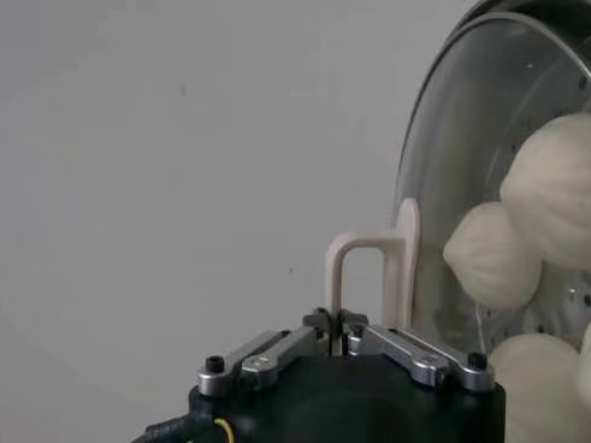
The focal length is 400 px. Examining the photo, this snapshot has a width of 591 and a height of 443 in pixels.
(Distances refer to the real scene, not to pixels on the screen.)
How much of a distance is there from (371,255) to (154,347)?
326mm

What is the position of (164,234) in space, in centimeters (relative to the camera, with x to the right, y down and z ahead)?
(-17.3, 1.7, 53.1)

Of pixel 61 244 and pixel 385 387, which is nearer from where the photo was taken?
pixel 385 387

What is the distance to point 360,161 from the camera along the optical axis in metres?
0.50

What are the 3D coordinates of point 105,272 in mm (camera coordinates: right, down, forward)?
(-257, 69, 545)

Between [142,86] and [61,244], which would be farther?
[61,244]

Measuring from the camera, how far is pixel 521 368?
0.21 m

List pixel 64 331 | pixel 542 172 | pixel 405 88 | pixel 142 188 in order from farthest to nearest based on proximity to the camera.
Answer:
pixel 64 331
pixel 142 188
pixel 405 88
pixel 542 172

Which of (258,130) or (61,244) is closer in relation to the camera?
(258,130)

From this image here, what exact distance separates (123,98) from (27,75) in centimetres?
12.4

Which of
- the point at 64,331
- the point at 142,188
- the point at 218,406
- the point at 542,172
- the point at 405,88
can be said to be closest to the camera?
the point at 218,406

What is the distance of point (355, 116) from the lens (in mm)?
495

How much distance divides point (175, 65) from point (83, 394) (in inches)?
18.69

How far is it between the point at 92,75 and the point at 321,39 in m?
0.29

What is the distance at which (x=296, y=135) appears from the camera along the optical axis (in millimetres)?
502

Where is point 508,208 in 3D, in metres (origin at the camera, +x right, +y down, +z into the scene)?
(0.111, -0.007, 0.200)

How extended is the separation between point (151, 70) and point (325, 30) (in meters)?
0.22

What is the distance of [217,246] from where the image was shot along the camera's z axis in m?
0.53

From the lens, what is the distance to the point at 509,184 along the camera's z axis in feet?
0.63

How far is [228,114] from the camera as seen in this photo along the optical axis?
502 mm

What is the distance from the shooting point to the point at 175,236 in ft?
1.74

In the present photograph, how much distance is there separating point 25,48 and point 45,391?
0.47m

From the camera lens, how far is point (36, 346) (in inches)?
22.35
